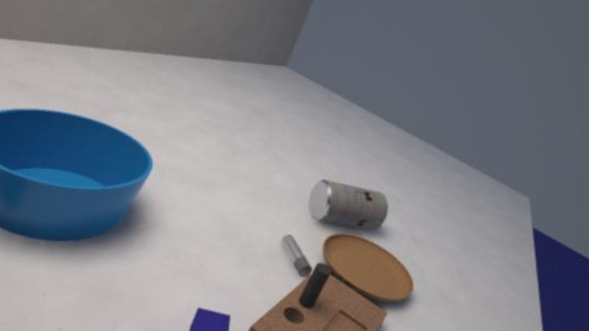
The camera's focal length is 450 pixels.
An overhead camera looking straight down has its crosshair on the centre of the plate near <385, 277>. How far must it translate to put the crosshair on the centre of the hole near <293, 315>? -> 19.0 cm.
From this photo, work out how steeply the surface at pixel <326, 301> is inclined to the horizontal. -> 0 degrees.
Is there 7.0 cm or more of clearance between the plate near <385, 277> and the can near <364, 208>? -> No.
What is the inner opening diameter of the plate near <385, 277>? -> 13.6 cm.
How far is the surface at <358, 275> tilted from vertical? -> 90 degrees.
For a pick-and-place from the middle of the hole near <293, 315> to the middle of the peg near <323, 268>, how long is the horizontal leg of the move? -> 3.0 cm.
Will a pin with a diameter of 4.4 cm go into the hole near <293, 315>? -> No.
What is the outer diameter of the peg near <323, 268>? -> 1.8 cm.
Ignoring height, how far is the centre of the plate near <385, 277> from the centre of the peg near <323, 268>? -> 16.1 cm.
